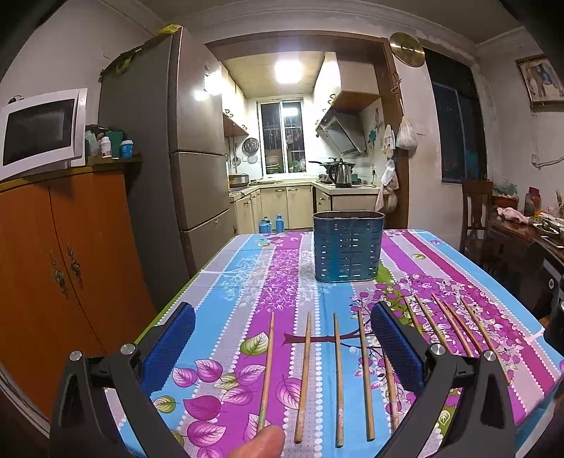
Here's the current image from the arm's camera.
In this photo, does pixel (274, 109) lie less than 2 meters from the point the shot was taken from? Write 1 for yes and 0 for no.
0
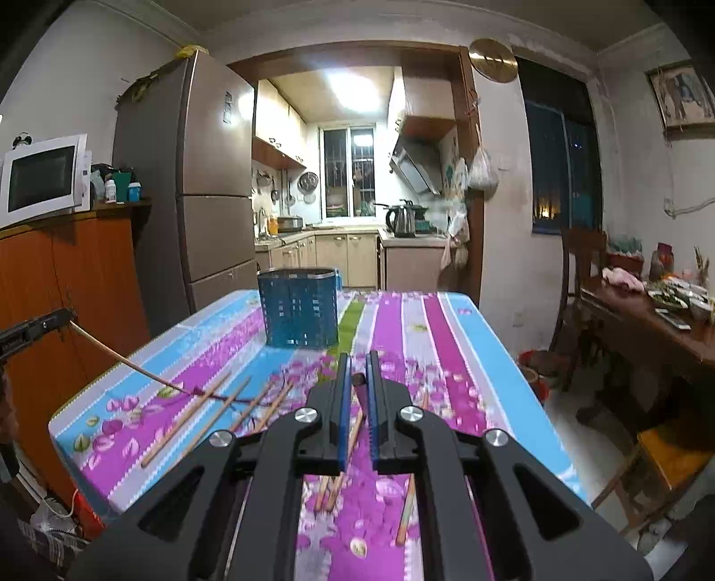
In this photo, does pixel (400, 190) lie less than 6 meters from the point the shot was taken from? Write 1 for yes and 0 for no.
1
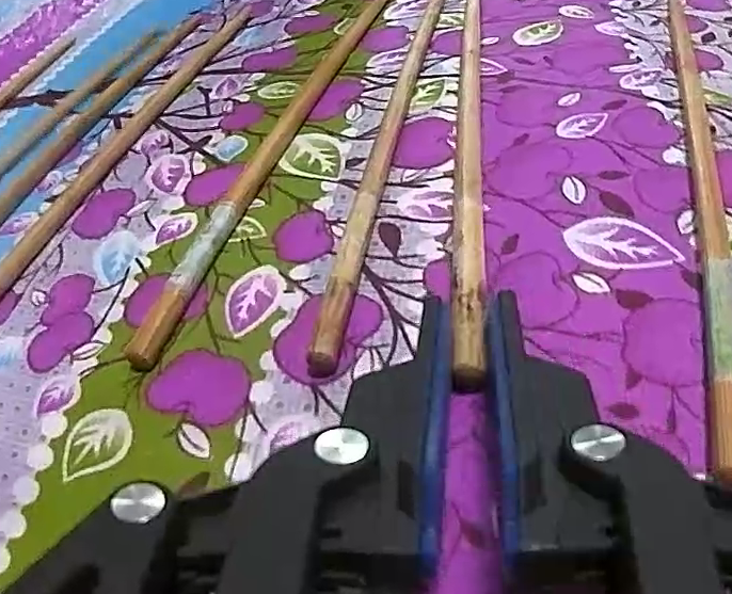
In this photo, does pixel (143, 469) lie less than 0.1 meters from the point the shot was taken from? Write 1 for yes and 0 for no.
0
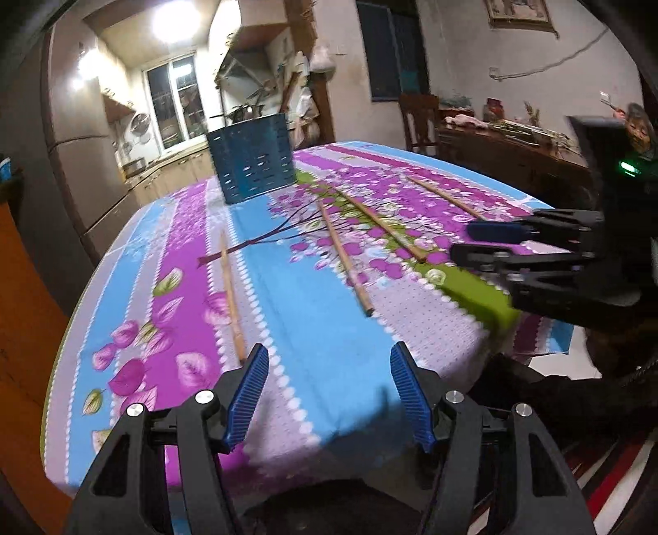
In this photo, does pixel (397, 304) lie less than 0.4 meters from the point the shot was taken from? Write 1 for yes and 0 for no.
1
